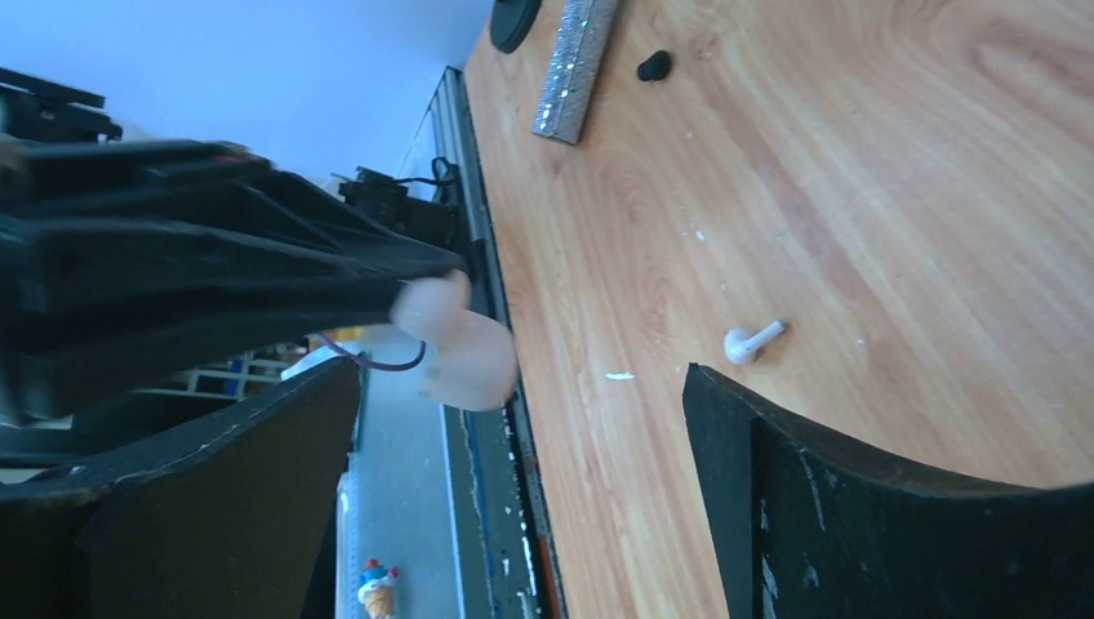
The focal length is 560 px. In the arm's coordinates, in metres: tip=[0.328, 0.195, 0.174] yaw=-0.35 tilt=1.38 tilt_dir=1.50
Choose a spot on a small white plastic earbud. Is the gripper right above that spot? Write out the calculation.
Small white plastic earbud: pixel (742, 342)
Going straight down, the gripper lands at: (844, 423)
Error right in the picture ≈ -0.036 m
Error up in the picture ≈ 0.042 m
Picture right, in the arm's axes = (cos(yaw), sin(yaw)) = (cos(-0.35), sin(-0.35)) = (0.939, -0.343)
Picture up, in the arm's axes = (-sin(yaw), cos(yaw)) = (0.343, 0.939)
Move = error right × picture right + error up × picture up = -0.036 × (0.939, -0.343) + 0.042 × (0.343, 0.939) = (-0.019, 0.052) m
New position = tip + move = (0.328, 0.195) + (-0.019, 0.052) = (0.309, 0.247) m
Length of the move = √((-0.019)² + 0.052²) = 0.055 m
Lined up (within 0.02 m)? 0.055 ≥ 0.02, so no
